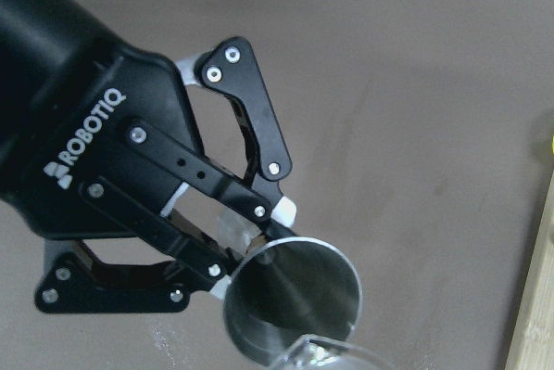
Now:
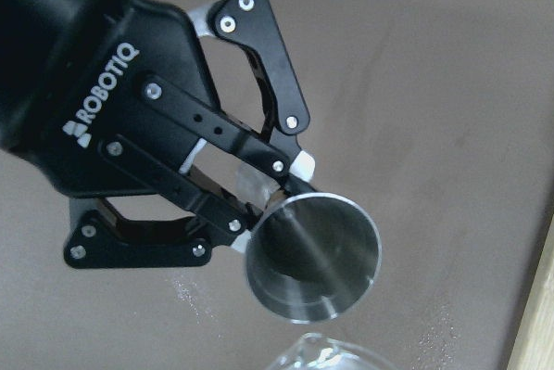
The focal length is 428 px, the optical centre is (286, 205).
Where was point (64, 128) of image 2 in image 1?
[45, 169]
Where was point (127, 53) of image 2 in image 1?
[114, 98]
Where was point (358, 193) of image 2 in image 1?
[339, 239]
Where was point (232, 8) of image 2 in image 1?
[219, 60]
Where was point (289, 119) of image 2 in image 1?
[271, 165]
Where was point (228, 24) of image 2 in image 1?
[214, 74]
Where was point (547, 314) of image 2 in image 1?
[529, 364]
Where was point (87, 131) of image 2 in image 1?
[69, 172]
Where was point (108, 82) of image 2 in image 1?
[93, 125]
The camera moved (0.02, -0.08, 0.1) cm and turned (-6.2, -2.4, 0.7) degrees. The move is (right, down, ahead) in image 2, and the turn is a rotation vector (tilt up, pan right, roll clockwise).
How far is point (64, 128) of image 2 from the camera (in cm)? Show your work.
Same point in image 1: (45, 169)
Lens distortion: small
Corrected for the turn = (45, 169) rotated by (6.2, 2.4, -0.7) degrees = (64, 126)
Disparity in y = 126 - 128 = -2 px, too small to triangulate
Estimated depth ~ 14.9 cm
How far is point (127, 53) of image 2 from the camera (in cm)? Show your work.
Same point in image 1: (114, 98)
Lens distortion: small
Corrected for the turn = (114, 98) rotated by (6.2, 2.4, -0.7) degrees = (128, 51)
Disparity in y = 51 - 53 = -2 px, too small to triangulate
Estimated depth ~ 14.5 cm
